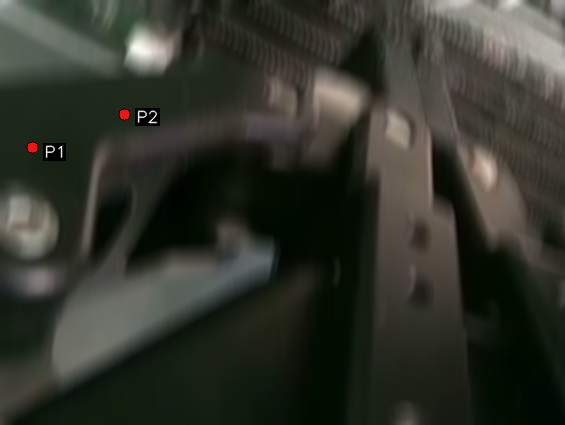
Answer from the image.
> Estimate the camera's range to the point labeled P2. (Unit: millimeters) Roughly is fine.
91 mm or so.
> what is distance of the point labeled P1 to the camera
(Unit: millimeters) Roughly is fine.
Roughly 80 mm from the viewpoint.
